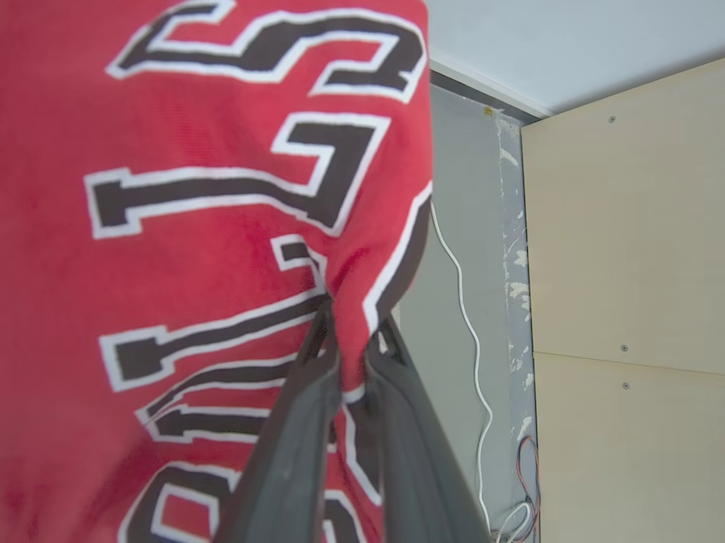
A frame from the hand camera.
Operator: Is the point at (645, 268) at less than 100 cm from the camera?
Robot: Yep.
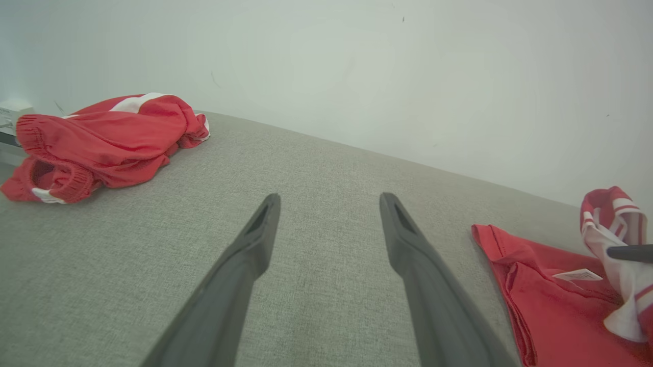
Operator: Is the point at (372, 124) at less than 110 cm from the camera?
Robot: Yep.
